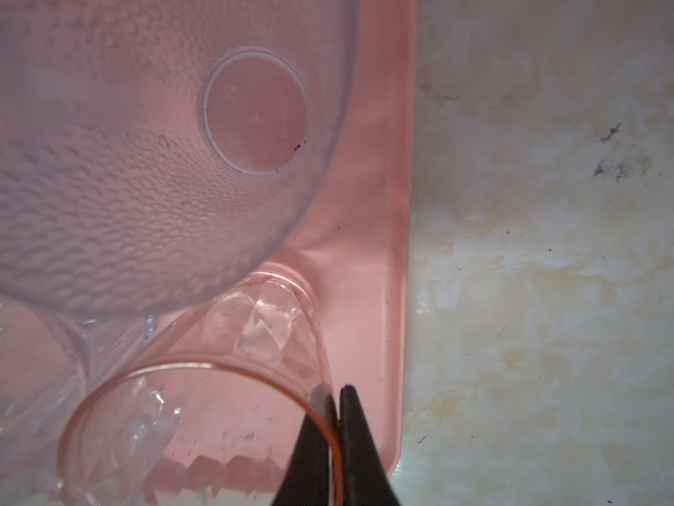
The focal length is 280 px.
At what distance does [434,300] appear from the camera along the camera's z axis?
6.18 inches

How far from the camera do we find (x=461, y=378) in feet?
0.566

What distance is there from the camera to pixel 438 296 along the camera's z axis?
156 millimetres

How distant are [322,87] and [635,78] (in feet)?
0.460

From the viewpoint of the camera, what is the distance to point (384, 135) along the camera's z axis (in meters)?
0.128

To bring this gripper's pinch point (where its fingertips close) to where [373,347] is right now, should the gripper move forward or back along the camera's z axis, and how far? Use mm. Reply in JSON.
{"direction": "forward", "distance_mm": 66}

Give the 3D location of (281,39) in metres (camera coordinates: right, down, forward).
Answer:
(-0.024, -0.085, 0.117)

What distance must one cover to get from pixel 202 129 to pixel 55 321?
13.1 cm

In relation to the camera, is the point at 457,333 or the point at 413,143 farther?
the point at 457,333

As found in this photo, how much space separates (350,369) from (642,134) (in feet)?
0.593

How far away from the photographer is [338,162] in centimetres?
13.2

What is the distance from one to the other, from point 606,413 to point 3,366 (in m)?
0.362

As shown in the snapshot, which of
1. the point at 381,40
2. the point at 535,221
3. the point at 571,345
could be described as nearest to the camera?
the point at 381,40

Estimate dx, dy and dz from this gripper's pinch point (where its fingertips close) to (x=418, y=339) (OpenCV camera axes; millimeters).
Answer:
(48, 0, 68)

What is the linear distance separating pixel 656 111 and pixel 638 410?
0.534ft

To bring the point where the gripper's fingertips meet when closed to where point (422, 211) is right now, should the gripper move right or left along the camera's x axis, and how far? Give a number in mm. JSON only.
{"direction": "right", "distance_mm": 45}

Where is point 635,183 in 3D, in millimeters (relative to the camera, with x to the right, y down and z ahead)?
(146, -32, 139)

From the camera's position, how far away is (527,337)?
16.4 centimetres

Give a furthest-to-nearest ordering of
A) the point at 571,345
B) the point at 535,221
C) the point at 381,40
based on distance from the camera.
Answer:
the point at 571,345 → the point at 535,221 → the point at 381,40

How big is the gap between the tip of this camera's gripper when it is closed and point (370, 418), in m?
0.097

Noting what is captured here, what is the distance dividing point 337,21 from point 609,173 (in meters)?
0.144

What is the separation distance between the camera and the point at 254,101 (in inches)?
4.89

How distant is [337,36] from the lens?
0.382 feet

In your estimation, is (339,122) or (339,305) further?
(339,305)

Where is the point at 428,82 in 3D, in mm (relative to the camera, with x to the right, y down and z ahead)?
(41, -72, 125)

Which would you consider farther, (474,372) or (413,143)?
(474,372)

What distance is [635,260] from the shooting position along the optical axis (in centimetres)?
15.0
